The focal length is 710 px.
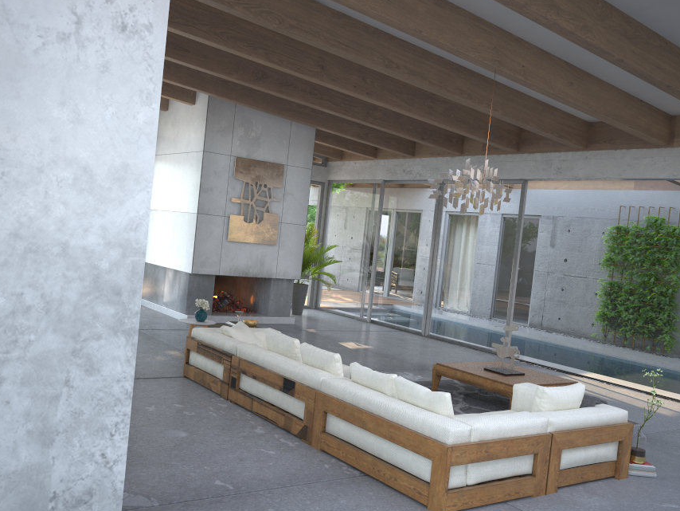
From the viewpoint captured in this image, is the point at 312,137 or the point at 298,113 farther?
the point at 312,137

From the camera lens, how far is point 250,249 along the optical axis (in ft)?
37.9

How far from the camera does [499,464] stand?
4501 millimetres

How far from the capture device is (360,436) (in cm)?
486

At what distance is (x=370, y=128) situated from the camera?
12047mm

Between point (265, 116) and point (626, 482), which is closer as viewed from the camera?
point (626, 482)

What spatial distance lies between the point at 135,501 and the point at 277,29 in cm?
470

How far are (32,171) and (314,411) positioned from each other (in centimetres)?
375

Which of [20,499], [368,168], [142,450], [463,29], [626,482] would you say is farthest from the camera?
[368,168]

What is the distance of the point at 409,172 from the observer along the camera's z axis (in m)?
12.8

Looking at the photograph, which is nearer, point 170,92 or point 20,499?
point 20,499

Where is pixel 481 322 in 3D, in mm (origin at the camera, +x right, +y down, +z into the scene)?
(2271, 1075, 11390)

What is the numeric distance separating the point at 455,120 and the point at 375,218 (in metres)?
3.92

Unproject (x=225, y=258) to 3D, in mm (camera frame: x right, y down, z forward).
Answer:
(-1835, 51, 11305)

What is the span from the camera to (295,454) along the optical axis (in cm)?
507

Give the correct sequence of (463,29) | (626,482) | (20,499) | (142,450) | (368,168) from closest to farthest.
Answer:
1. (20,499)
2. (142,450)
3. (626,482)
4. (463,29)
5. (368,168)

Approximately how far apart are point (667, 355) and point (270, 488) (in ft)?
35.9

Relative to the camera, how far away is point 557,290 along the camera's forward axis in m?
15.2

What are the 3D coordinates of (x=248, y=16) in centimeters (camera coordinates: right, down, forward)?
(-86, -226, 666)

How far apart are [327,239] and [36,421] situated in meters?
12.9

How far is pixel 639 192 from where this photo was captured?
13.8 metres

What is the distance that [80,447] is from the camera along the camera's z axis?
200cm

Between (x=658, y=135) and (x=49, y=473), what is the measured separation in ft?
28.0
